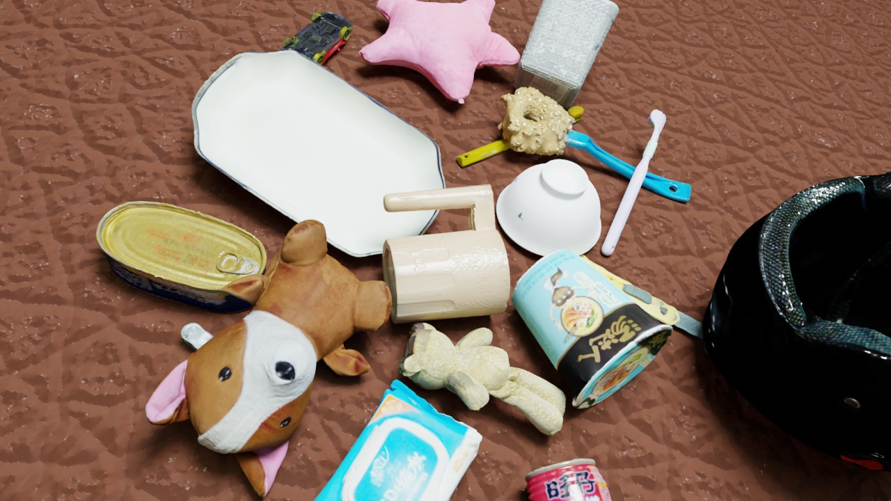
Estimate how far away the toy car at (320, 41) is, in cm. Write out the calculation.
Edge pixels: (281, 48), (351, 25)
Real size ≈ 8.9 cm
Size in the image = sqrt((351 - 281)^2 + (48 - 25)^2) = 74 px
Focal length ≈ 640 px
Depth = focal length * real size / size in the image = 640 * 8.9 / 74 = 77.0 cm
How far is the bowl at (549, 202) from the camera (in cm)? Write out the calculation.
Edge pixels: (496, 207), (600, 207)
Real size ≈ 11.1 cm
Size in the image = 600 - 496 = 104 px
Depth = focal length * real size / size in the image = 640 * 11.1 / 104 = 68.3 cm
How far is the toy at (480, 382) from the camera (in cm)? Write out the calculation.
Edge pixels: (405, 346), (566, 400)
Real size ≈ 15.0 cm
Size in the image = sqrt((566 - 405)^2 + (400 - 346)^2) = 170 px
Depth = focal length * real size / size in the image = 640 * 15.0 / 170 = 56.5 cm
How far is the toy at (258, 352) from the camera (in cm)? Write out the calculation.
Edge pixels: (320, 222), (155, 424)
Real size ≈ 21.1 cm
Size in the image = sqrt((320 - 155)^2 + (424 - 222)^2) = 261 px
Depth = focal length * real size / size in the image = 640 * 21.1 / 261 = 51.7 cm
